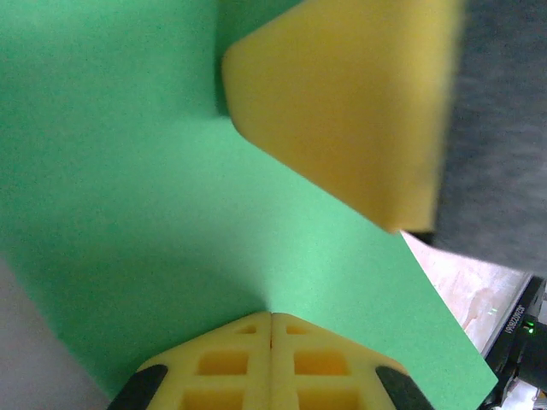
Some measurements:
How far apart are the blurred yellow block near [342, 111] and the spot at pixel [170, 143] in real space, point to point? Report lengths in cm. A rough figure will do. Somewhere around 4 cm.
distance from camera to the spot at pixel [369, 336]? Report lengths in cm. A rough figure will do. 12 cm from the camera.
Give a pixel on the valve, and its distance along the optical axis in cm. This photo doesn't show any valve.
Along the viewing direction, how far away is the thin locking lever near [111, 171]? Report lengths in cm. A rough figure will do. I can't spot any thin locking lever.
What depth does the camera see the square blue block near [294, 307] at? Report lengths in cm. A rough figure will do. I don't see any square blue block in this image.
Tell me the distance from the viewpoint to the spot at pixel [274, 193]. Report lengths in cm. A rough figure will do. Roughly 8 cm from the viewpoint.
